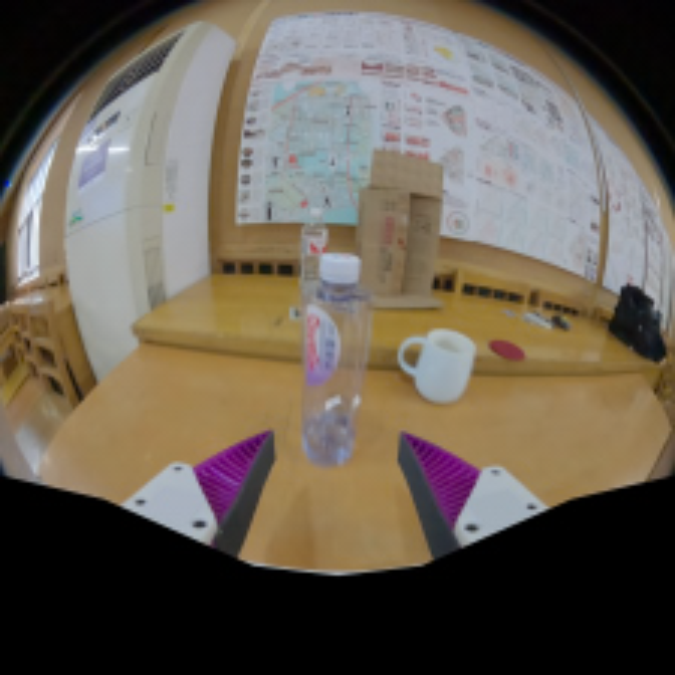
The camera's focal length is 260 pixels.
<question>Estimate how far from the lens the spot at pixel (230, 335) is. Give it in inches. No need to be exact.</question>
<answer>18 inches</answer>
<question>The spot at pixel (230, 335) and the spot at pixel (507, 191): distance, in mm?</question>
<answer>1021 millimetres</answer>
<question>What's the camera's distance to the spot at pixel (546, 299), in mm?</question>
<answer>850 millimetres</answer>
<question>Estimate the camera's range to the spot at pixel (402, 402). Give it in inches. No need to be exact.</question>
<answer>16 inches</answer>
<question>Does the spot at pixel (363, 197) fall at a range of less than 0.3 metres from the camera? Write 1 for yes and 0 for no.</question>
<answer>0</answer>
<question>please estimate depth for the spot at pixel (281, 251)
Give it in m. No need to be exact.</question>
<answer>0.90 metres</answer>
